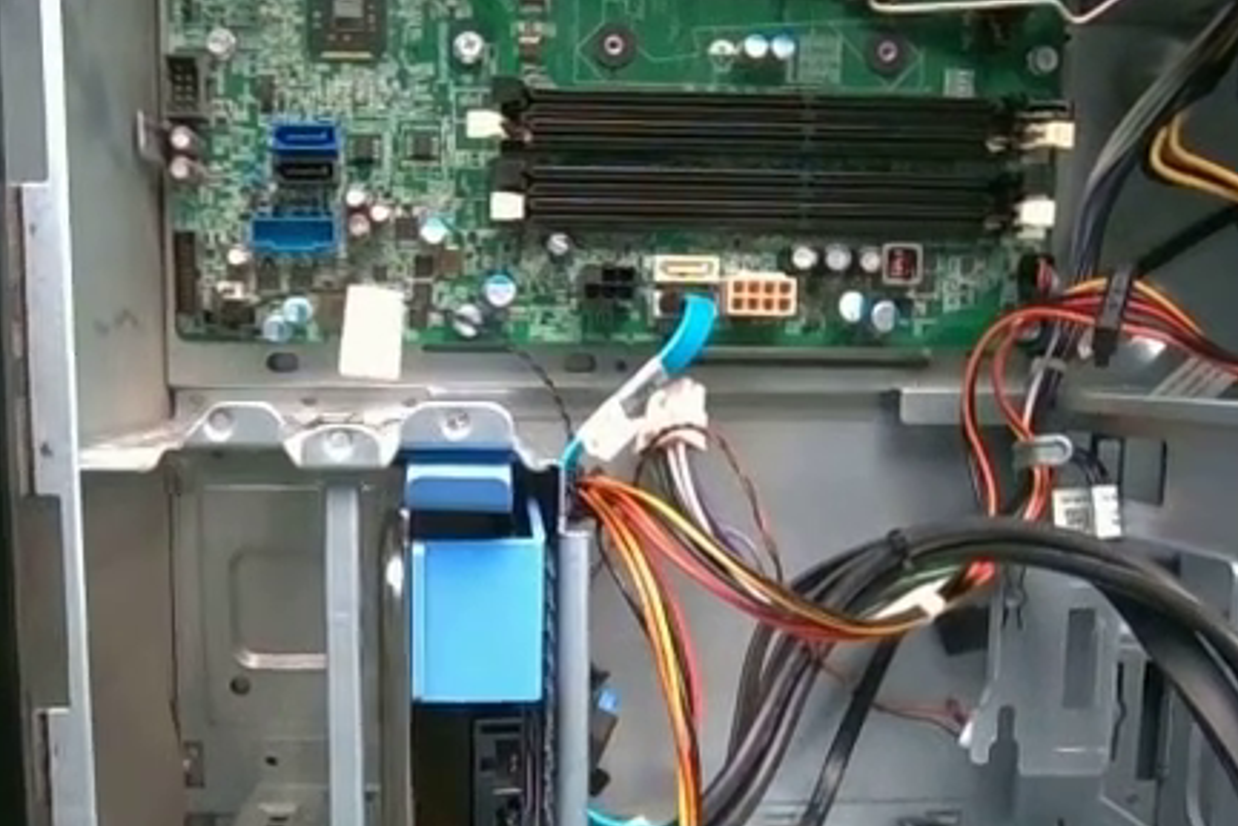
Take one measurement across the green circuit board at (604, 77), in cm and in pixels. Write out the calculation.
Actual size ≈ 24.3 cm
Edges: (167, 77), (1058, 77)
Apparent size = 1058 − 167 = 891 px
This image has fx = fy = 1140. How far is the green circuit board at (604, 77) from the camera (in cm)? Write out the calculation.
Depth = focal length × actual size ÷ apparent size = 1140 × 24.3 ÷ 891 = 31.1 cm
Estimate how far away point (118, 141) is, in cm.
27.2
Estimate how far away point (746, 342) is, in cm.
32.2
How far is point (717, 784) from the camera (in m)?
0.280
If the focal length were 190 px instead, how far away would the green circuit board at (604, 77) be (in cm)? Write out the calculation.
Depth = focal length × actual size ÷ apparent size = 190 × 24.3 ÷ 891 = 5.2 cm
